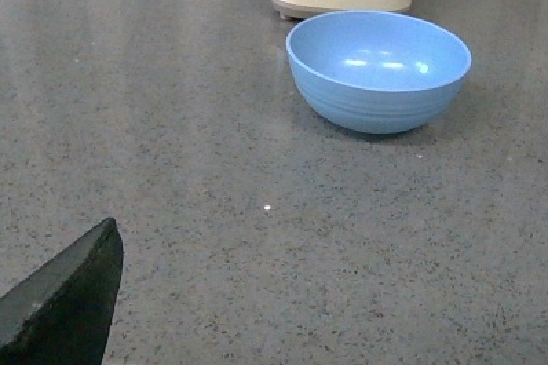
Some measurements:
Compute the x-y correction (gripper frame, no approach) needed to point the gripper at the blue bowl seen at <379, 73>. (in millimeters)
62 mm to the right / 123 mm down.
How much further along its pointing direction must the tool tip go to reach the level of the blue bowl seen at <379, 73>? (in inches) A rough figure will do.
Around 13 in.
